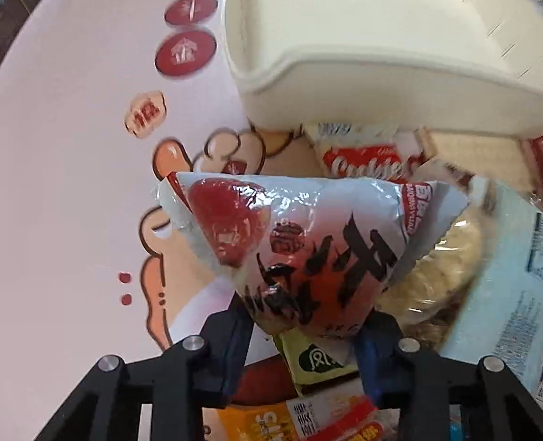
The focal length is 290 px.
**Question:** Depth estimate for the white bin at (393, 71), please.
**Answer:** 11.4 centimeters

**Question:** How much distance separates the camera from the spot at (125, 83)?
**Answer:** 20.1 centimeters

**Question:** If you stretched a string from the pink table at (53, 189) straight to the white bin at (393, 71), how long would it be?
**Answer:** 24.4 centimeters

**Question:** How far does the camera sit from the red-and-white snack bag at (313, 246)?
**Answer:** 8.3 centimeters

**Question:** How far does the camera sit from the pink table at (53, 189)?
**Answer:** 18.2 centimeters

